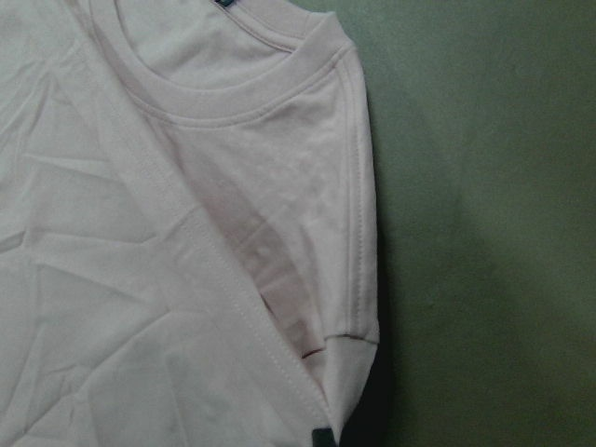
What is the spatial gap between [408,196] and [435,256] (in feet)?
0.096

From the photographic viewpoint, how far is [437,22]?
0.658 ft

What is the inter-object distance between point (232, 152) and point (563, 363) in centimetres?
17.3

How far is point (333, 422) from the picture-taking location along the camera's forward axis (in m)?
0.153

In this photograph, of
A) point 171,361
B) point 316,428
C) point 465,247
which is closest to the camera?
point 316,428

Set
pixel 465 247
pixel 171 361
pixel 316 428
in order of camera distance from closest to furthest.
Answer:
pixel 316 428, pixel 465 247, pixel 171 361

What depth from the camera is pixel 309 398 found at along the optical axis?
0.162m

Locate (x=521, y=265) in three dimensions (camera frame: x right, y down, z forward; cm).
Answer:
(9.2, 1.8, 17.9)

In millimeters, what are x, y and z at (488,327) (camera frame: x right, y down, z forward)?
(79, 44, 179)

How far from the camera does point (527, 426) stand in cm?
17.1

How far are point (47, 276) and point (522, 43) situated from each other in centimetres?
26.4

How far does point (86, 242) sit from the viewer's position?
23.1 cm

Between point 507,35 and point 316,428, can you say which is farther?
point 507,35

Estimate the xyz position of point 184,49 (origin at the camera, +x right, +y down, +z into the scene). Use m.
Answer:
(-0.061, -0.093, 0.231)

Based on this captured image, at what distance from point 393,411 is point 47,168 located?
0.728ft

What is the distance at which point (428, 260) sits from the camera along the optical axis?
0.188m

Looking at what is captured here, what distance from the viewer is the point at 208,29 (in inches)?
9.04

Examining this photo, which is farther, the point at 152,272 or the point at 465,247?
the point at 152,272

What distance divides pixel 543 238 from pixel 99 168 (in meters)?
0.221

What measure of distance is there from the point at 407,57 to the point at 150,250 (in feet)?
0.518

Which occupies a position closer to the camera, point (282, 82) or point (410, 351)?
point (410, 351)

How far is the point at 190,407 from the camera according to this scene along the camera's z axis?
20.3 centimetres

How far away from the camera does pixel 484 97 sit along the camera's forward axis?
191 millimetres
